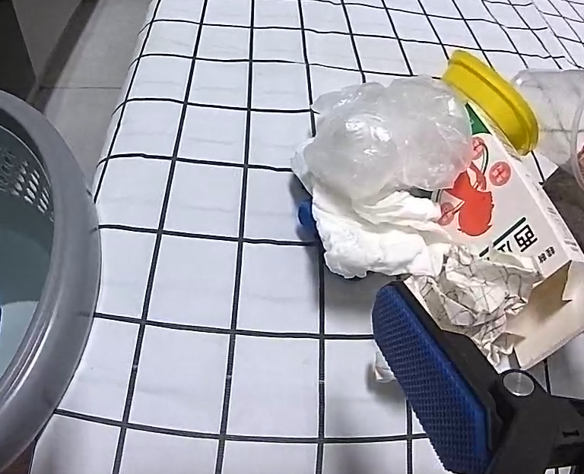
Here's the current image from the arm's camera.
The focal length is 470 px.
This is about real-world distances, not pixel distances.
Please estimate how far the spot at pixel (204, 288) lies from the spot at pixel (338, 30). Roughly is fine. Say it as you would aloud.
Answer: twenty-four centimetres
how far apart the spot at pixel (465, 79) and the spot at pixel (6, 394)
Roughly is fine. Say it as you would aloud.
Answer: twenty-seven centimetres
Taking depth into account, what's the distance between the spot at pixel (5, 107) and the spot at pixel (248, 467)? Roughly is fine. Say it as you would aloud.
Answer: twenty-two centimetres
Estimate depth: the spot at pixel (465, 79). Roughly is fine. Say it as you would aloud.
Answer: twenty-four centimetres
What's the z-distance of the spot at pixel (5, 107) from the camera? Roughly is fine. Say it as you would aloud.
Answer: twenty-two centimetres
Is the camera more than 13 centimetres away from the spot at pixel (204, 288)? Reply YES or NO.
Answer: YES
